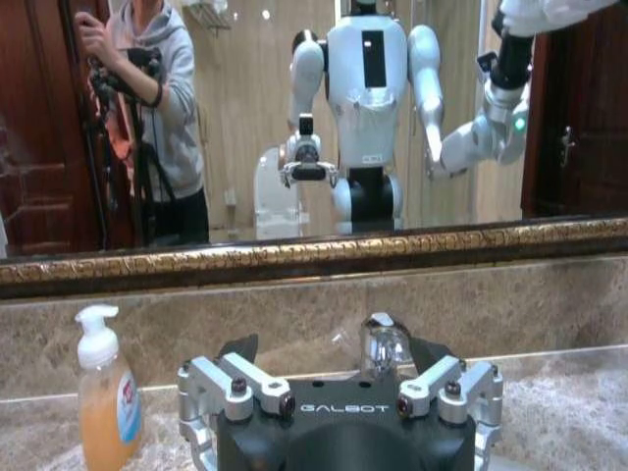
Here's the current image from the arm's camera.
Q1. distance from camera to the spot at (445, 317), in inches?
A1. The range from the camera to the spot at (445, 317) is 13.8 inches.

Q2. So how much further back is the spot at (261, 281) than the spot at (301, 392), then, in inches?
A2. Subtracting the depth of the spot at (301, 392) from that of the spot at (261, 281) gives 9.3 inches.

Q3. From the camera's viewpoint, is the spot at (217, 194) closer in than the spot at (332, 359)? Yes or no?
A3. No.

